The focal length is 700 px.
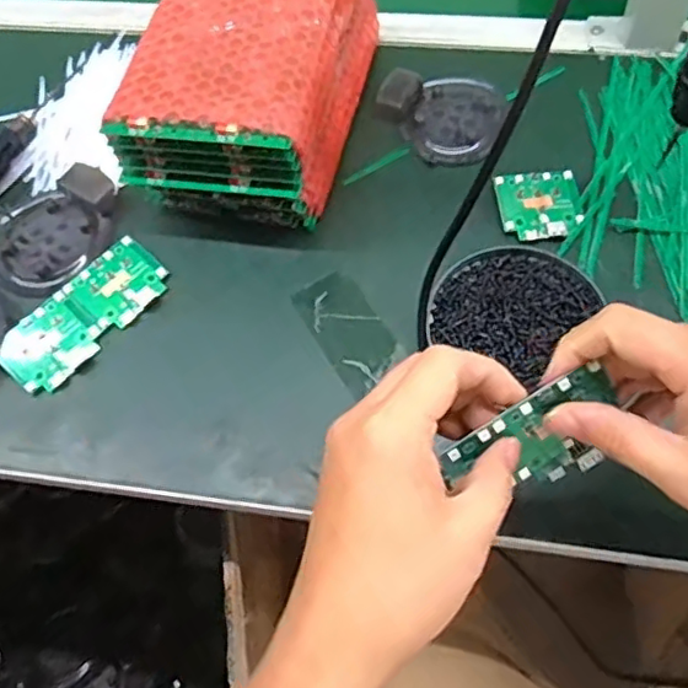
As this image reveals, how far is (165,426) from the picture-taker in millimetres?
459

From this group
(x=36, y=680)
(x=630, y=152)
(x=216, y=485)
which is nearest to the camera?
(x=216, y=485)

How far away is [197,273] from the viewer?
1.647ft

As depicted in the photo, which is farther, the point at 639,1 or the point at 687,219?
the point at 639,1

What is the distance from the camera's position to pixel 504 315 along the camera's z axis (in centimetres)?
44.2

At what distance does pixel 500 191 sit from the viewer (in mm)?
493

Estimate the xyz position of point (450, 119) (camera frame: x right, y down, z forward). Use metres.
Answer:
(0.084, -0.180, 0.530)

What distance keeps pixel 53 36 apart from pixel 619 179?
1.763 ft

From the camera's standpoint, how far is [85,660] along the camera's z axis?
2.849 feet

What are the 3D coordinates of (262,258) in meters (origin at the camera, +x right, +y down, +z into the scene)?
(-0.058, -0.065, 0.499)

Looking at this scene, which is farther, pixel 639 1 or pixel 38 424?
pixel 639 1

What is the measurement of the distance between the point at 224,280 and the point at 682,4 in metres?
0.413

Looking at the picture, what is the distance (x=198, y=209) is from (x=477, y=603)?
411mm

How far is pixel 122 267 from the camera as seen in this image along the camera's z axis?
19.66 inches

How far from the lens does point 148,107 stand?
42.4cm

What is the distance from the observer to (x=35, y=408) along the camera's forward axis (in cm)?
47.0

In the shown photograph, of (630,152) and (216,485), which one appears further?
(630,152)

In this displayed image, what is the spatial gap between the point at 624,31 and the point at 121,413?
497mm

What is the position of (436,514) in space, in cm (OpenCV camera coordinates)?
(3.7, 6.4, 28.3)

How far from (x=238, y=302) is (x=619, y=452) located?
278 millimetres

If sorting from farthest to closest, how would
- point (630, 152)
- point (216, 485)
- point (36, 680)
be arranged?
point (36, 680) → point (630, 152) → point (216, 485)

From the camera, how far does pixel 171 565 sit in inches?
34.59

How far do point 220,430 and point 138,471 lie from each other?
2.10 inches
